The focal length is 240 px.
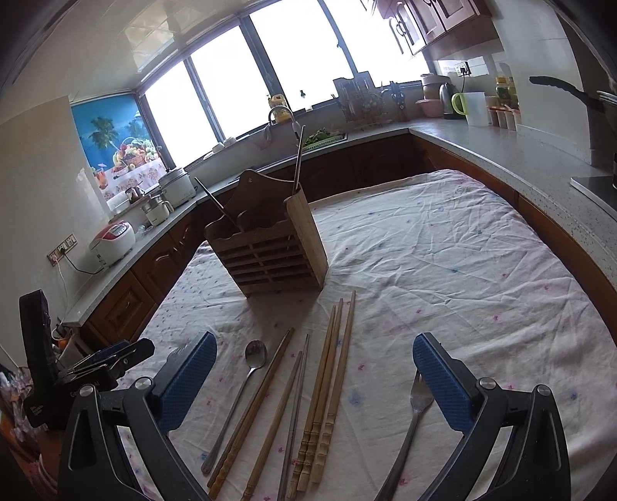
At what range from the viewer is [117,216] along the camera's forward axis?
4.239ft

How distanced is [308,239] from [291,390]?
191 millimetres

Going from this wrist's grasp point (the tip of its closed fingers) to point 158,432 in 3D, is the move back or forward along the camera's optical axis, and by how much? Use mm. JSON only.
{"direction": "back", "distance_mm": 86}

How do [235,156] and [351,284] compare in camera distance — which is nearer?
[351,284]

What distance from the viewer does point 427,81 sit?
3.469 feet

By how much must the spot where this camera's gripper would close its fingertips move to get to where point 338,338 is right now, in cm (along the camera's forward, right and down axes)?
(13.2, 2.7, 4.8)

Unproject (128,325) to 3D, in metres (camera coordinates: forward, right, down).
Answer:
(0.854, -0.881, 0.293)

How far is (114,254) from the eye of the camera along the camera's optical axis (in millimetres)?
1010

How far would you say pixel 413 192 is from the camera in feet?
1.60

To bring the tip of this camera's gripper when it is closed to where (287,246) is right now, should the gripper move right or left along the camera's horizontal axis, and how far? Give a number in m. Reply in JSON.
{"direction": "left", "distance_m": 0.034}

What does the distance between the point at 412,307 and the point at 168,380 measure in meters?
0.25

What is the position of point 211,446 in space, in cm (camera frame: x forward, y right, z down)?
(18.5, -11.1, 19.8)

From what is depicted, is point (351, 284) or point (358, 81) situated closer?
point (351, 284)

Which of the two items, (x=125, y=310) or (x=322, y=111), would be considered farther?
(x=322, y=111)

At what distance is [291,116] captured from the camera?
1.49 meters

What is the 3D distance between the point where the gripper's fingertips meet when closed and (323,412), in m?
0.12

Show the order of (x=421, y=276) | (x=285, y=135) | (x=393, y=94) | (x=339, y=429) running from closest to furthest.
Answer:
(x=339, y=429) → (x=421, y=276) → (x=393, y=94) → (x=285, y=135)

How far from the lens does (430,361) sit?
0.09 meters

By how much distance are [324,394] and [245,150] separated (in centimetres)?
194.9

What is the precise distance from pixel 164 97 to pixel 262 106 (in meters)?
1.12

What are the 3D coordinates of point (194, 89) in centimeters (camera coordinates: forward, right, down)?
(156.9, -111.9, -164.5)

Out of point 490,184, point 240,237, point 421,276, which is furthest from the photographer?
point 490,184

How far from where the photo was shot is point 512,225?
276 millimetres

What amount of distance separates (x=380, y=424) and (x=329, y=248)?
12.11 inches

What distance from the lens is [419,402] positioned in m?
0.17

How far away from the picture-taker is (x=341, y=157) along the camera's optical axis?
119.5 cm

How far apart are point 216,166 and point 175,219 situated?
83.3cm
